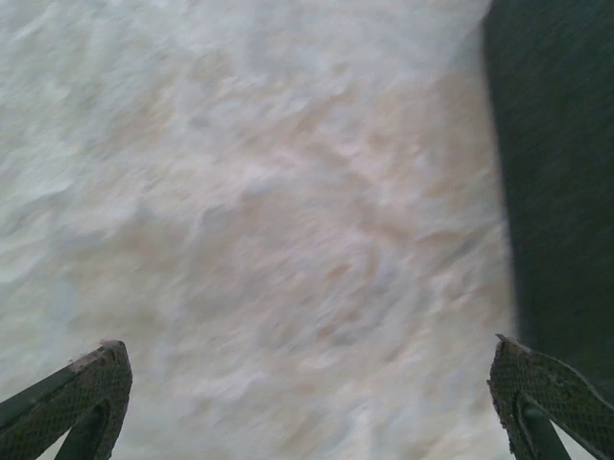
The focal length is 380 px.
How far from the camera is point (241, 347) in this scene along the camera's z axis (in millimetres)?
181

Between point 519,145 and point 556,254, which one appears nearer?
point 556,254

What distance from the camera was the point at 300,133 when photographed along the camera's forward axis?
240mm

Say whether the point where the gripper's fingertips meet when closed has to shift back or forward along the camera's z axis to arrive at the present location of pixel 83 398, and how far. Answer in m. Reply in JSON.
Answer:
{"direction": "back", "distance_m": 0.019}

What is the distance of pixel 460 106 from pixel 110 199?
0.815ft

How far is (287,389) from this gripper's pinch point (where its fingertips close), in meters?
0.09

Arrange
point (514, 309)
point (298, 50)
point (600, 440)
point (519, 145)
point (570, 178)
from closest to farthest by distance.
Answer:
point (600, 440)
point (570, 178)
point (514, 309)
point (519, 145)
point (298, 50)

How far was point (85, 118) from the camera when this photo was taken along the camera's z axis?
0.21 metres

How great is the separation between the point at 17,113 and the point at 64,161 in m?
0.04

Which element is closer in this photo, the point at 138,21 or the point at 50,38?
the point at 50,38

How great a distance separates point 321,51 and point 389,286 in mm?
179

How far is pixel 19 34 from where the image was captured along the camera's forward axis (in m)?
0.23

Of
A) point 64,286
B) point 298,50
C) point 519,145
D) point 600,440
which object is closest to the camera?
point 600,440

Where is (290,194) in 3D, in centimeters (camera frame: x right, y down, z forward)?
(-0.9, -2.2, 22.1)

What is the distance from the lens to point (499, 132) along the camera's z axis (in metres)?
0.27

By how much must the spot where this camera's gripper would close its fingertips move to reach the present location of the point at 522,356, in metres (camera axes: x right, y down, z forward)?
(0.047, -0.005, -0.013)

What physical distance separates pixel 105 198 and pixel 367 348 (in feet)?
0.52

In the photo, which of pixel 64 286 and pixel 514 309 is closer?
pixel 64 286

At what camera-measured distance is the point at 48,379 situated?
73mm

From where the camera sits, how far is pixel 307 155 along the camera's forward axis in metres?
0.23

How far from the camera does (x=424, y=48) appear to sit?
0.30 meters

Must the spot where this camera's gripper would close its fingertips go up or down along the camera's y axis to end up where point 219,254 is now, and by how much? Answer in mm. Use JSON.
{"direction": "up", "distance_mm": 21}

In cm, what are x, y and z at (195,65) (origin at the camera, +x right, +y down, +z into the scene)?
(-7.3, -10.9, 24.6)

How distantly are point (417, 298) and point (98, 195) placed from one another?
18.1 cm

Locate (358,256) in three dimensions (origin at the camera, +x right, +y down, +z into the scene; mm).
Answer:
(30, 14, 213)

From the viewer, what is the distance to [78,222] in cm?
18.9

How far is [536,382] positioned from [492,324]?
15.0 centimetres
